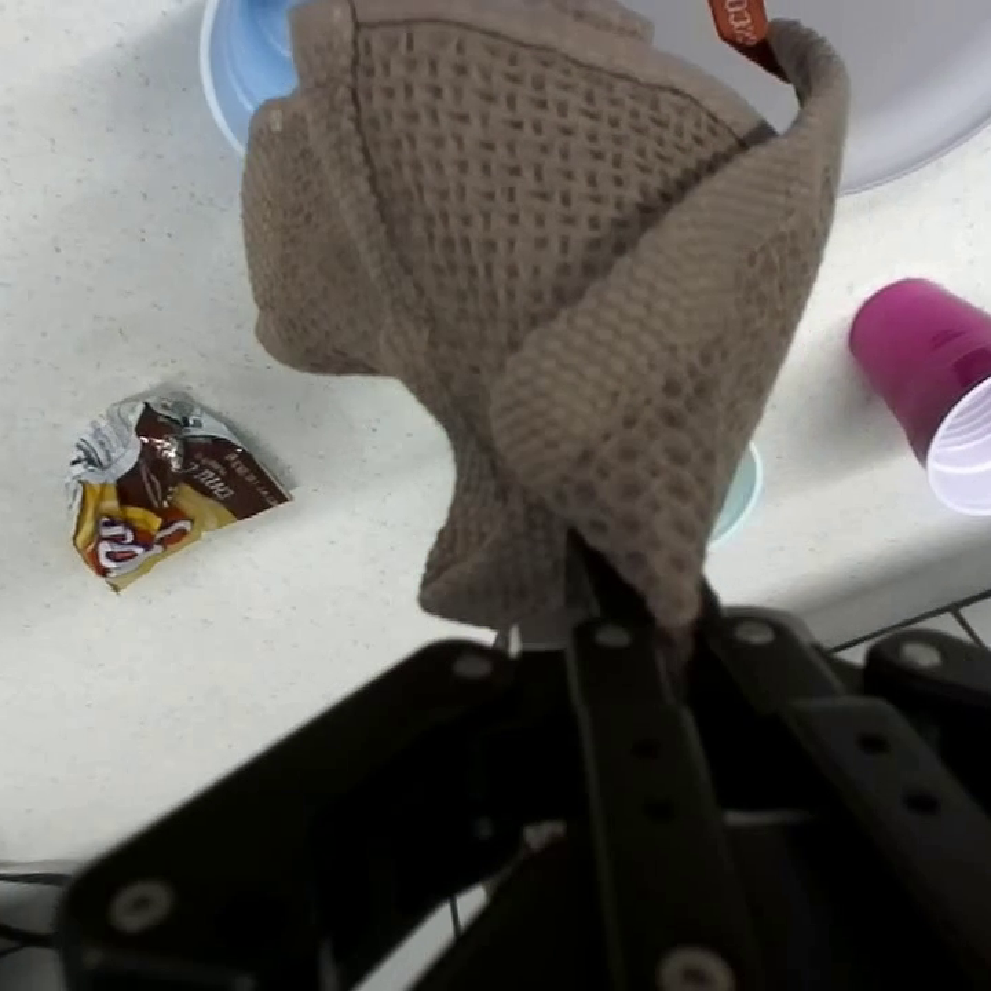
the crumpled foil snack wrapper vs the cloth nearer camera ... the cloth
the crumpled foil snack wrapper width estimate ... 9.4 centimeters
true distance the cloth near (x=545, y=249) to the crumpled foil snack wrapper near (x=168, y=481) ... 39.3 centimeters
